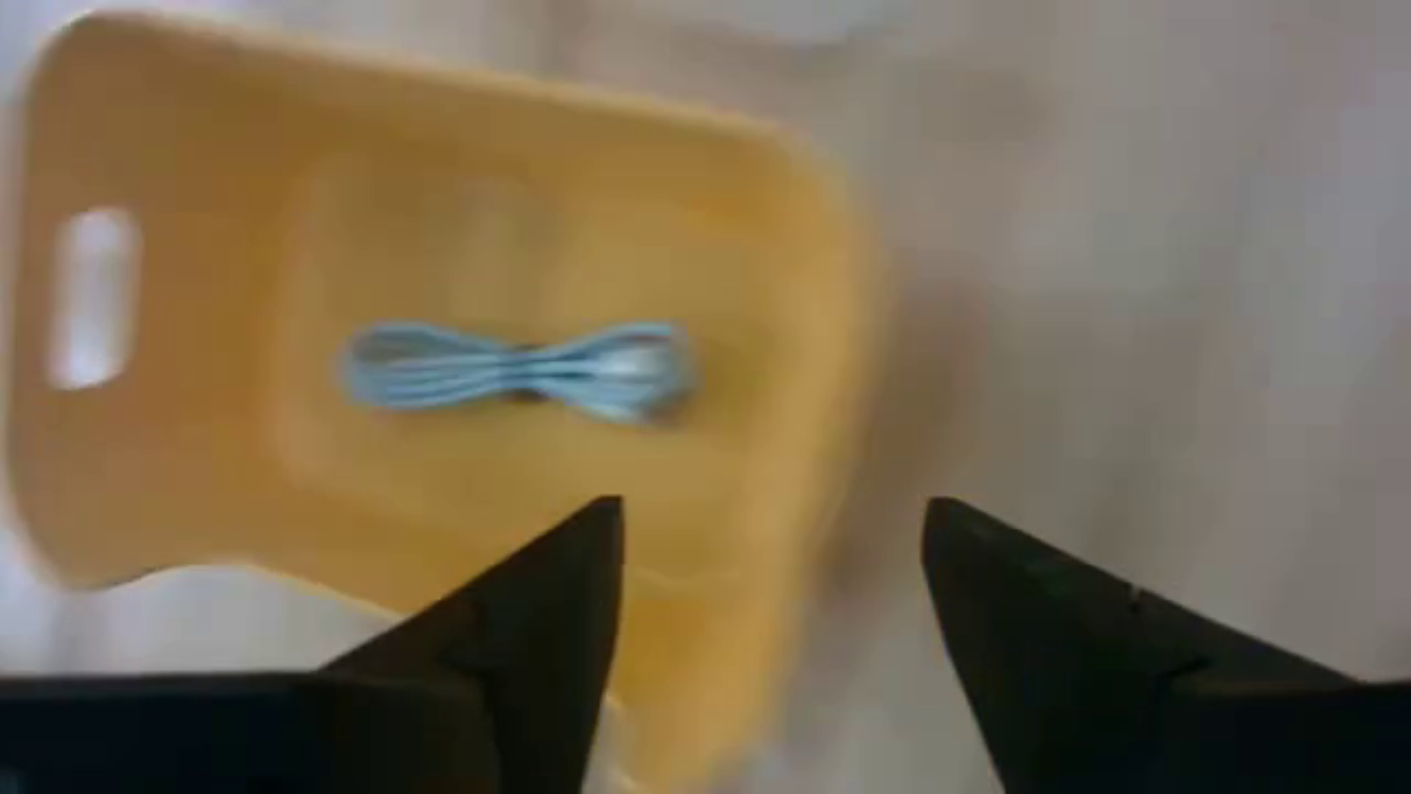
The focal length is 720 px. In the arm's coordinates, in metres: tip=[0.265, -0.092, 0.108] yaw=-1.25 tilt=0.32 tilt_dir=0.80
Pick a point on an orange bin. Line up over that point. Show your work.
Orange bin: pixel (728, 331)
Going straight down, the gripper lands at: (801, 439)
Error right in the image ≈ -0.022 m
Error up in the image ≈ 0.034 m
Image right, in the arm's axes = (cos(yaw), sin(yaw)) = (cos(-1.25), sin(-1.25)) = (0.315, -0.949)
Image up, in the arm's axes = (-sin(yaw), cos(yaw)) = (0.949, 0.315)
Move = error right × image right + error up × image up = -0.022 × (0.315, -0.949) + 0.034 × (0.949, 0.315) = (0.025, 0.032) m
Target = tip + move = (0.265, -0.092) + (0.025, 0.032) = (0.290, -0.060) m
Distance to move = √(0.025² + 0.032²) = 0.041 m
Lined up before moving (within 0.02 m)? 0.041 ≥ 0.02, so no
